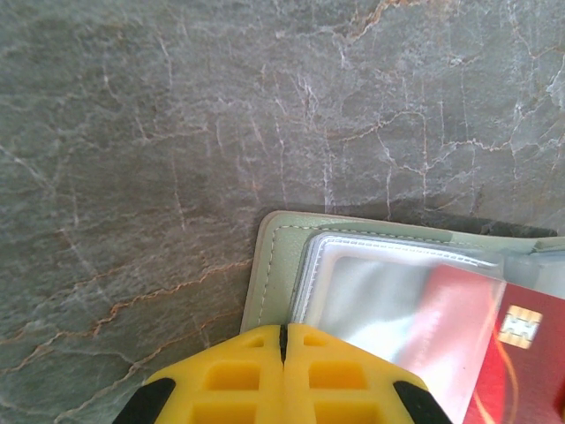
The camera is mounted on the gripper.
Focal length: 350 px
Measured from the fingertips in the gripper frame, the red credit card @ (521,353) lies 7 cm right, 1 cm down and 0 cm forward.
